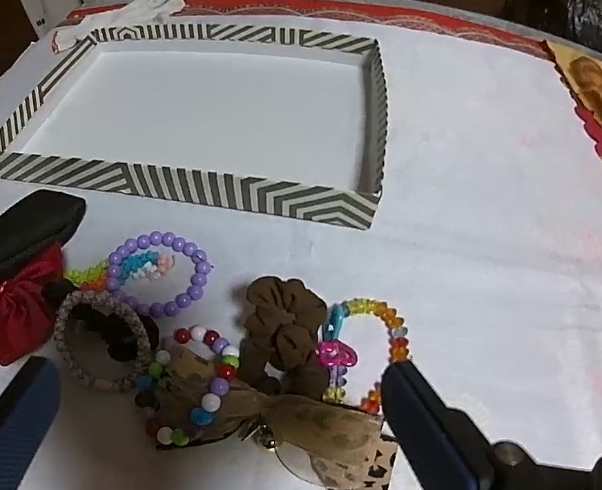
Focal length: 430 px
The depth of the striped tray @ (181, 185) is 286 millimeters.
The depth of the spot at pixel (106, 41) is 424 millimeters.
The depth of the spot at pixel (117, 280) is 250 millimeters.
The depth of the spot at pixel (355, 68) is 422 millimeters.
The depth of the spot at pixel (215, 60) is 420 millimeters.
The depth of the spot at pixel (403, 138) is 364 millimeters.
From the lens, the spot at pixel (273, 213) is about 299 millimeters away.
The segment joining the striped tray @ (181, 185) and the spot at pixel (215, 60) has a length of 208 millimeters.
